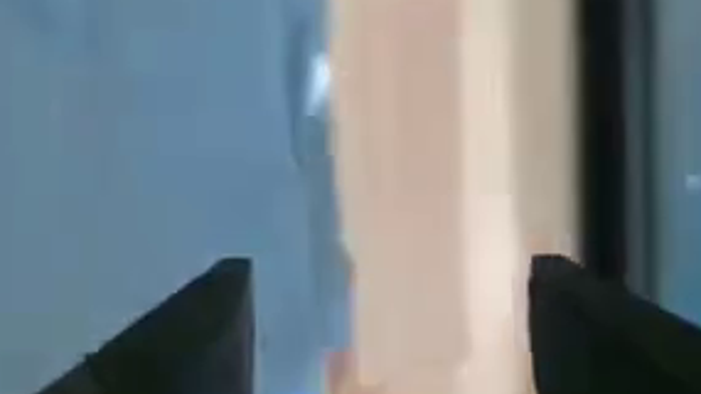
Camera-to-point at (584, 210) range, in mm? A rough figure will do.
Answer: Seen from the camera, the point at (584, 210) lies at a depth of 250 millimetres.
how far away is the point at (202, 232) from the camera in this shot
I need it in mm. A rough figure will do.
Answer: The distance from the camera to the point at (202, 232) is 178 millimetres.
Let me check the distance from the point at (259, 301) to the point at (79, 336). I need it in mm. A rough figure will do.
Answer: From the point at (259, 301) to the point at (79, 336) it is 42 millimetres.
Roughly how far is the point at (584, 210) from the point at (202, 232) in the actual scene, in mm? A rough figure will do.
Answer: The estimated distance from the point at (202, 232) to the point at (584, 210) is 127 millimetres.
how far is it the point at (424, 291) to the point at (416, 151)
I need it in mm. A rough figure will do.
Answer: The distance from the point at (424, 291) to the point at (416, 151) is 37 millimetres.
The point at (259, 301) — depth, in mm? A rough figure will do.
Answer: The depth of the point at (259, 301) is 187 millimetres.
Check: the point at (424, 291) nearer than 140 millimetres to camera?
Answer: no
